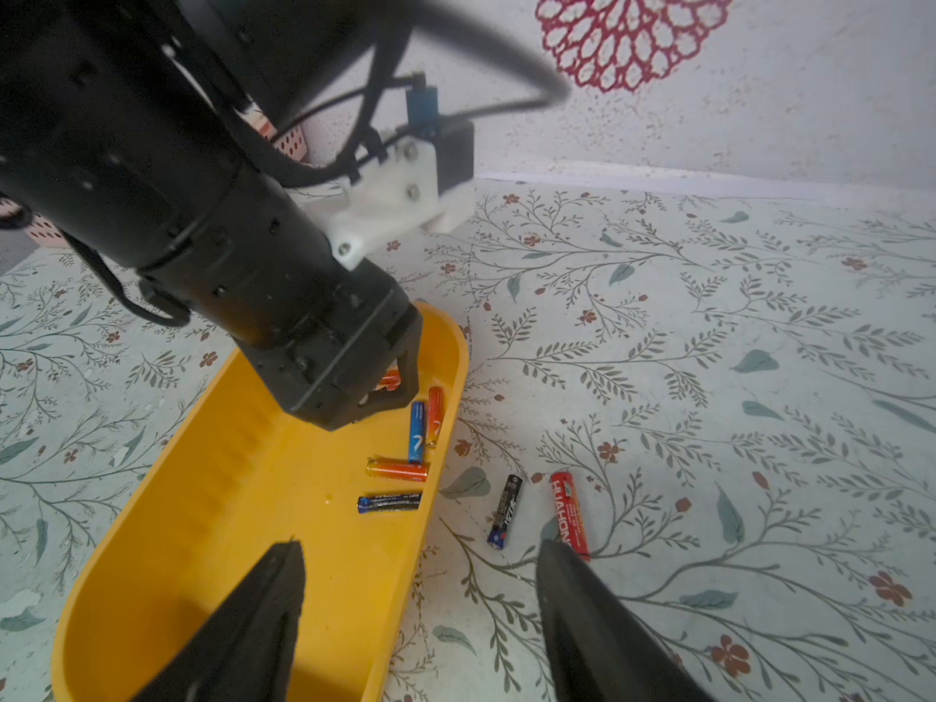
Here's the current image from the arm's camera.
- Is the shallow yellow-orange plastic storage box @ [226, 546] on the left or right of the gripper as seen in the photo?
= left
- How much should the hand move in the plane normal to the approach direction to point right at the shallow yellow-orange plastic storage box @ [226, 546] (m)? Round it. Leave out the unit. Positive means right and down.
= [-0.13, 0.14]
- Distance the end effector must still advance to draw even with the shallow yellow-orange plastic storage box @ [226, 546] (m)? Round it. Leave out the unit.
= 0.11
